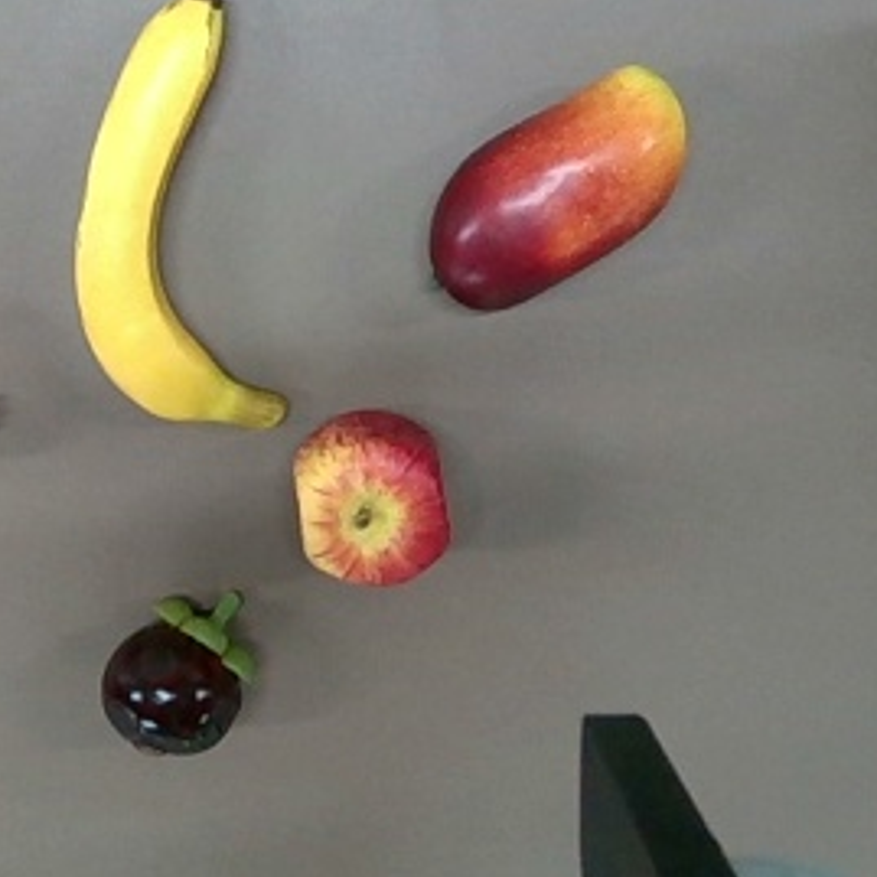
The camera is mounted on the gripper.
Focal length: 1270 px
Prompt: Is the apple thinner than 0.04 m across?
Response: No

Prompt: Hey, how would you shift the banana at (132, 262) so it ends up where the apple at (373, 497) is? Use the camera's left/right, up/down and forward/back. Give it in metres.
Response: right: 0.099 / down: 0.094 / back: 0.017

